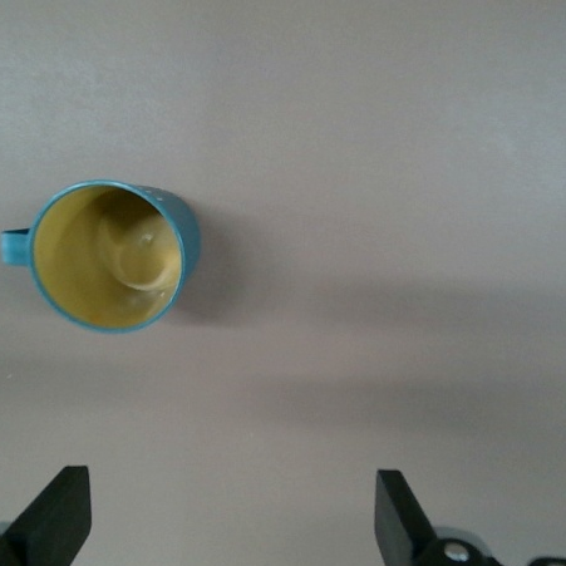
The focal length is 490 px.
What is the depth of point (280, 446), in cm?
39.0
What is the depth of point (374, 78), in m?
0.33
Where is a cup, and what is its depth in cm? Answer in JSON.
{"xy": [108, 251], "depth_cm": 35.0}
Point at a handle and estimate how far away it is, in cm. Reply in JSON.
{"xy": [13, 239], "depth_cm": 27.0}
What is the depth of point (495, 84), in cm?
32.7
